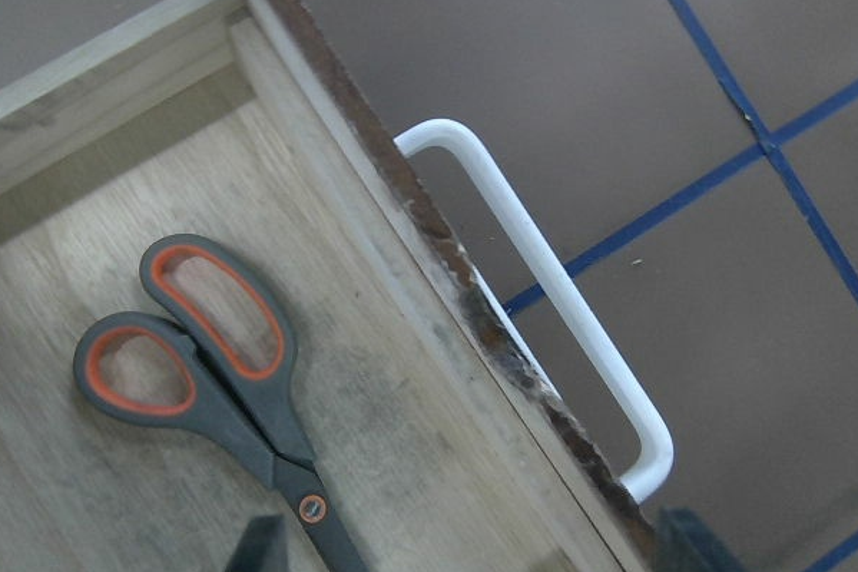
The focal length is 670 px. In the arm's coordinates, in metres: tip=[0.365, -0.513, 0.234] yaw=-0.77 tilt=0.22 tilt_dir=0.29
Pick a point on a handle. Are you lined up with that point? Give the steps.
Handle: pixel (261, 387)
Spot straight below the gripper: (420, 457)
Error right in the image ≈ -0.062 m
Error up in the image ≈ 0.031 m
Image right, in the arm's axes = (cos(yaw), sin(yaw)) = (cos(-0.77), sin(-0.77)) = (0.718, -0.696)
Image up, in the arm's axes = (-sin(yaw), cos(yaw)) = (0.696, 0.718)
Move = error right × image right + error up × image up = -0.062 × (0.718, -0.696) + 0.031 × (0.696, 0.718) = (-0.023, 0.065) m
Goal = tip + move = (0.365, -0.513) + (-0.023, 0.065) = (0.342, -0.448) m
Length of the move = √((-0.023)² + 0.065²) = 0.069 m
Lined up (within 0.02 m)? 0.069 ≥ 0.02, so no
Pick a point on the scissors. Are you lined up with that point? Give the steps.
Scissors: pixel (235, 404)
Spot straight below the gripper: (420, 457)
Error right in the image ≈ -0.072 m
Error up in the image ≈ 0.024 m
Image right, in the arm's axes = (cos(yaw), sin(yaw)) = (cos(-0.77), sin(-0.77)) = (0.718, -0.696)
Image up, in the arm's axes = (-sin(yaw), cos(yaw)) = (0.696, 0.718)
Move = error right × image right + error up × image up = -0.072 × (0.718, -0.696) + 0.024 × (0.696, 0.718) = (-0.035, 0.067) m
Goal = tip + move = (0.365, -0.513) + (-0.035, 0.067) = (0.330, -0.446) m
Length of the move = √((-0.035)² + 0.067²) = 0.076 m
Lined up (within 0.02 m)? 0.076 ≥ 0.02, so no
